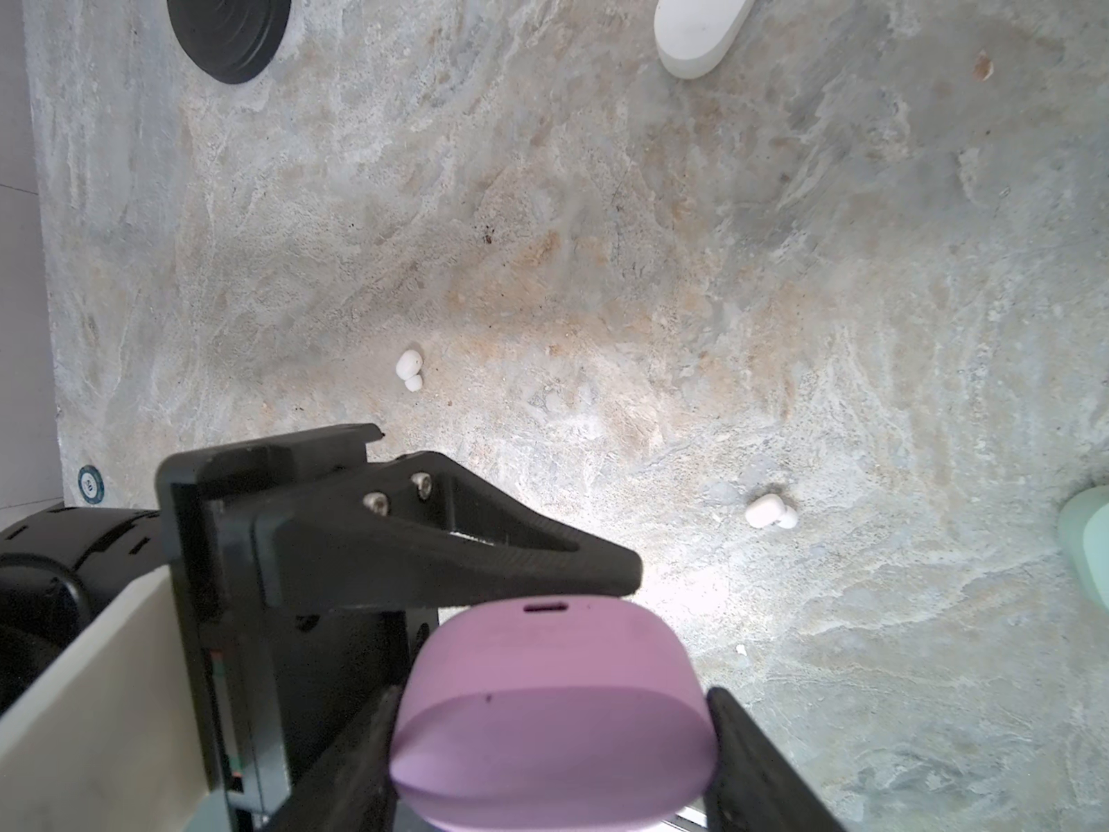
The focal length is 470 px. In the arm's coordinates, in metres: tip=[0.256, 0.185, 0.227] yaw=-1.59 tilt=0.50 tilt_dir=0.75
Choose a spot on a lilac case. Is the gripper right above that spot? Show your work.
Lilac case: at (550, 692)
Spot straight below the gripper: (549, 707)
Gap right in the image ≈ 0.007 m
Gap up in the image ≈ 0.015 m
Image right, in the arm's axes = (cos(yaw), sin(yaw)) = (cos(-1.59), sin(-1.59)) = (-0.019, -1.000)
Image up, in the arm's axes = (-sin(yaw), cos(yaw)) = (1.000, -0.019)
Move = gap right × image right + gap up × image up = 0.007 × (-0.019, -1.000) + 0.015 × (1.000, -0.019) = (0.015, -0.007) m
New position = tip + move = (0.256, 0.185) + (0.015, -0.007) = (0.271, 0.178) m
Distance to move = √(0.015² + (-0.007)²) = 0.017 m
Lined up (within 0.02 m)? 0.017 < 0.02, so yes
